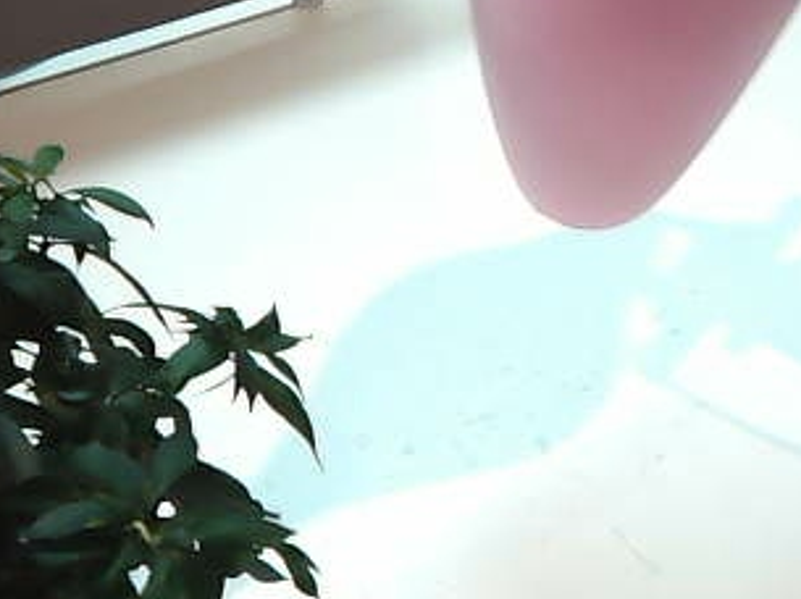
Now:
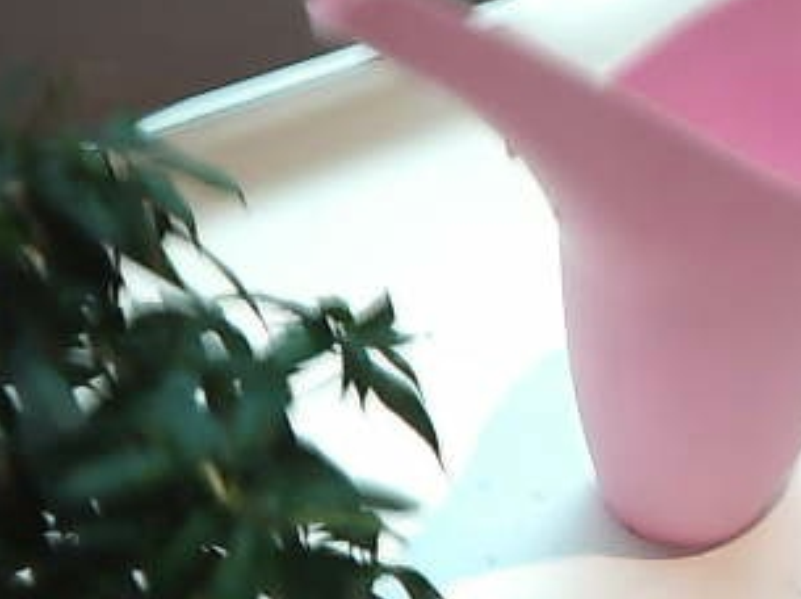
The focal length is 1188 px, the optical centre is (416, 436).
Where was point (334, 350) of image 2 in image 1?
[228, 358]
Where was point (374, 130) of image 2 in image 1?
[269, 84]
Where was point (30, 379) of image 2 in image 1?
out of view
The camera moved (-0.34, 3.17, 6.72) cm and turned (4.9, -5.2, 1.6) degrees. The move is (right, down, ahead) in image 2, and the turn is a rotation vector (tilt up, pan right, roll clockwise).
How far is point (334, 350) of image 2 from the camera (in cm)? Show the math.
In image 1: (228, 358)
Lens distortion: small
With the camera's turn undone = (228, 358) rotated by (-4.9, 5.2, -1.6) degrees = (337, 464)
Disparity in y = 464 − 350 = 114 px
Pixels from centre = 464 − 436 = 28 px
Depth = (focal length × move down − pixels from centre × move ahead) / disparity = (1188 × 3.17 − 28 × 6.72) / 114 = (3765.96 − 188.16) / 114 = 3577.8 / 114 = 31.4 cm
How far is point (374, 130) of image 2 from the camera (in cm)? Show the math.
In image 1: (269, 84)
Lens distortion: small
With the camera's turn undone = (269, 84) rotated by (-4.9, 5.2, -1.6) degrees = (371, 197)
Disparity in y = 197 − 130 = 67 px
Pixels from centre = 197 − 436 = -239 px
Depth = (focal length × move down − pixels from centre × move ahead) / disparity = (1188 × 3.17 − (-239) × 6.72) / 67 = (3765.96 − (-1606.08)) / 67 = 5372.04 / 67 = 80.2 cm
